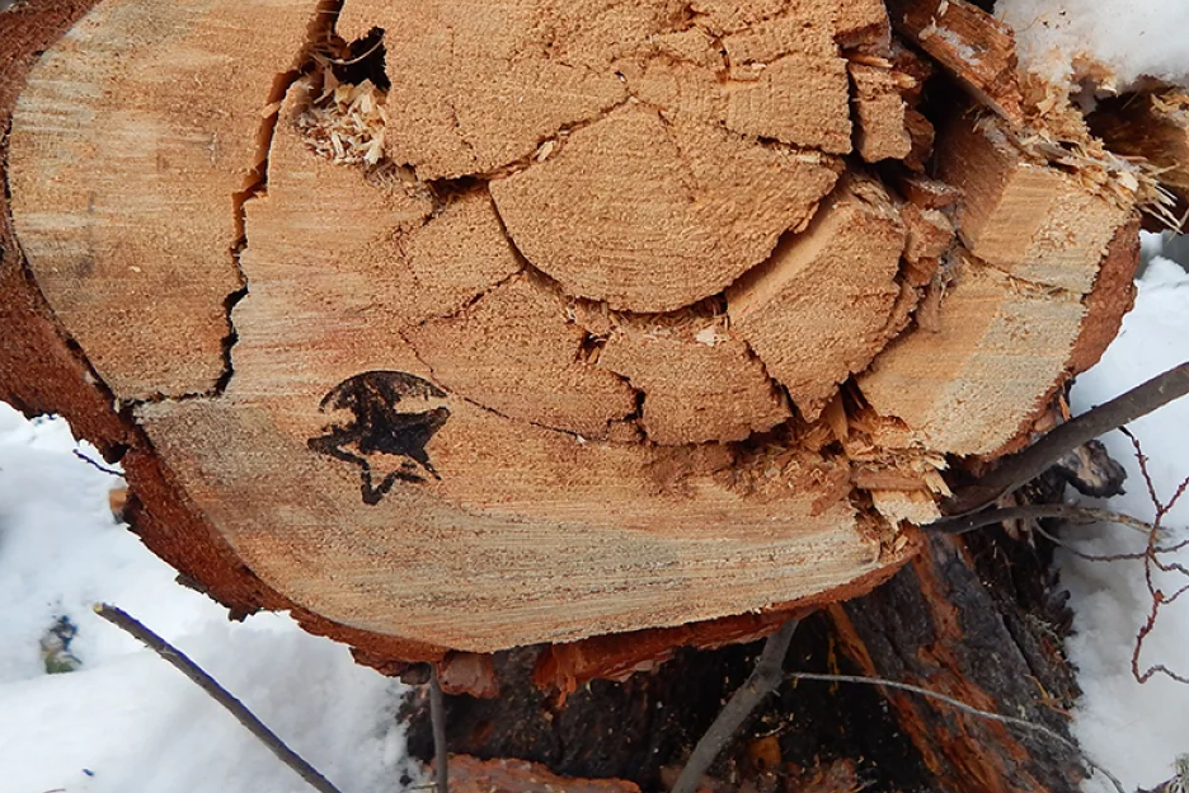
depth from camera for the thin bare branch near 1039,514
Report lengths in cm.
34.3 centimeters.

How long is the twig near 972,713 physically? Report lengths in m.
0.122 meters.

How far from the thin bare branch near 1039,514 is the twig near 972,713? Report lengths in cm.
8.5 centimeters.

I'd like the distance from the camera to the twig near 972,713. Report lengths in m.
0.369 meters.

